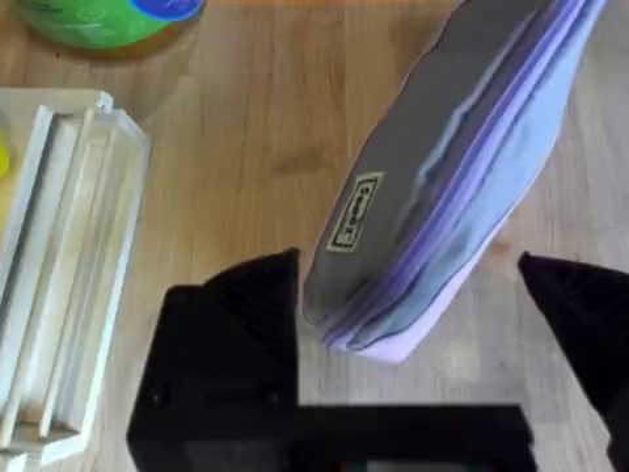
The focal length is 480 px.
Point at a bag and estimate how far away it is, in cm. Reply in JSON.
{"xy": [459, 143], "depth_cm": 17.9}
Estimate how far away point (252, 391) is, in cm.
10.5
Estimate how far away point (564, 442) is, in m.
0.24
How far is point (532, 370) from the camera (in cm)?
25.3
